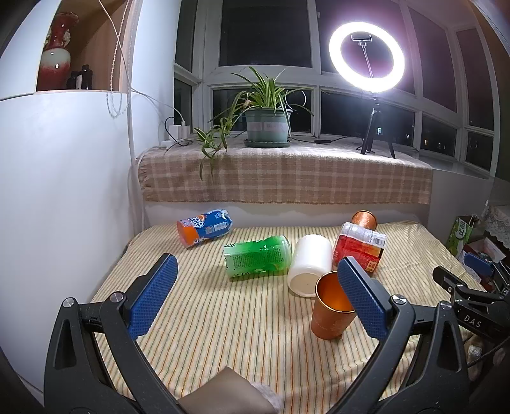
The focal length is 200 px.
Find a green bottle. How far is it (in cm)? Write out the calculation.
Position in the image: (257, 261)
Edge pixels: (225, 261), (291, 251)
Apparent size = √((291 - 225)² + (261 - 251)²) = 67 px
True size ≈ 11.6 cm
Depth = focal length × true size / apparent size = 200 × 11.6 / 67 = 34.6 cm
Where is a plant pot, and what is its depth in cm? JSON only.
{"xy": [268, 131], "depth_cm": 53.4}
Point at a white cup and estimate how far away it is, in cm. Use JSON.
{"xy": [309, 269], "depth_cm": 27.1}
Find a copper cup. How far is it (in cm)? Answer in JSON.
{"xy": [330, 314], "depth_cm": 18.3}
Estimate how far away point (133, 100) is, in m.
0.426
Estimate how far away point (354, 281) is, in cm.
8.4
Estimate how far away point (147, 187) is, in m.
0.501
